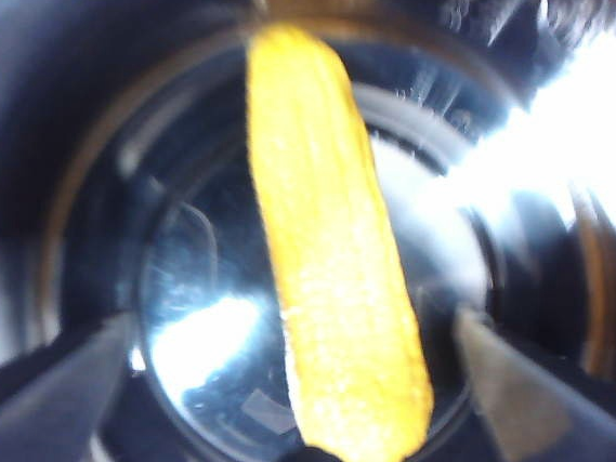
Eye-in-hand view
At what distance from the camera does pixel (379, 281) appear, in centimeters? 12.9
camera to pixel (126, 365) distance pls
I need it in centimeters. 11.8
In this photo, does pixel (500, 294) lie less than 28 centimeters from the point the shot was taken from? yes
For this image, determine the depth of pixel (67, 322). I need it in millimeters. 170
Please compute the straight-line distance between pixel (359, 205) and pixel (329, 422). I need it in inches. 2.2
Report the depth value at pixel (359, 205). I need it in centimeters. 13.1
